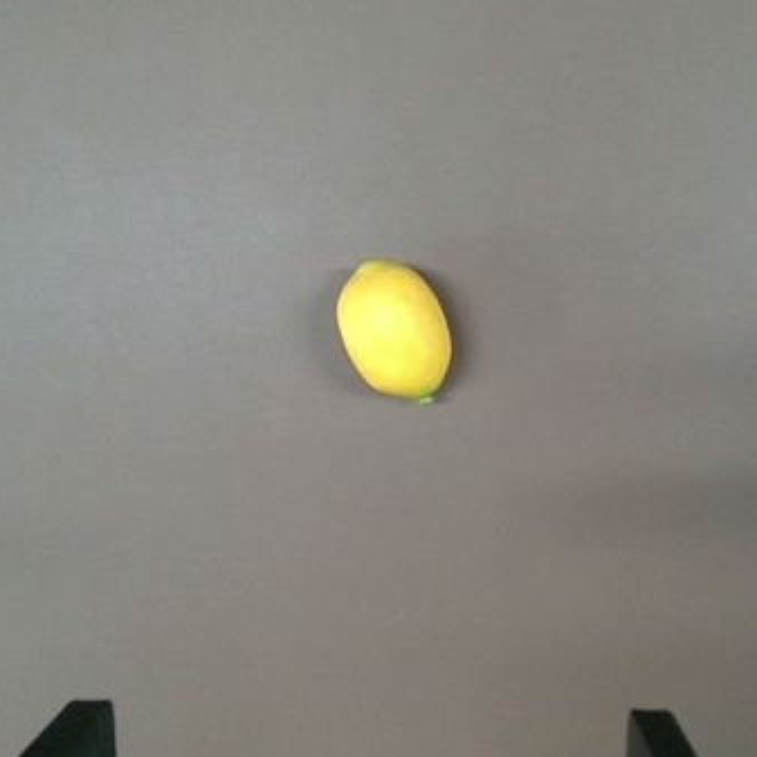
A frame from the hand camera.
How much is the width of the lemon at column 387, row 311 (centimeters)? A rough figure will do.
6
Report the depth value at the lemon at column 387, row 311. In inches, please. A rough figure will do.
20
